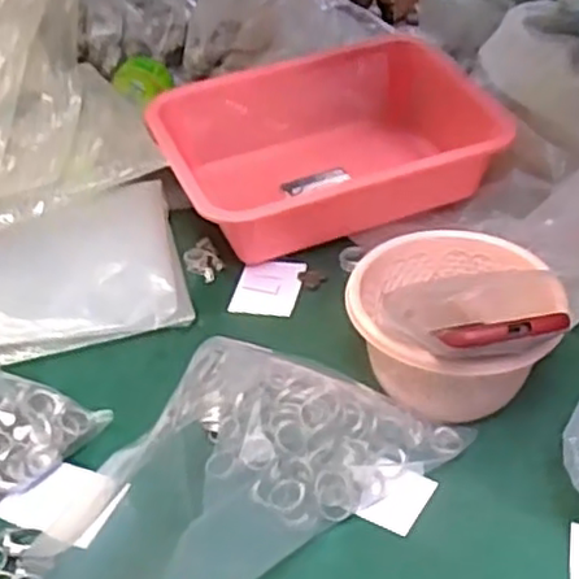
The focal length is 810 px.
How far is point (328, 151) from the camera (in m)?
0.744
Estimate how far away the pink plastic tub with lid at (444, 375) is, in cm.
59.3
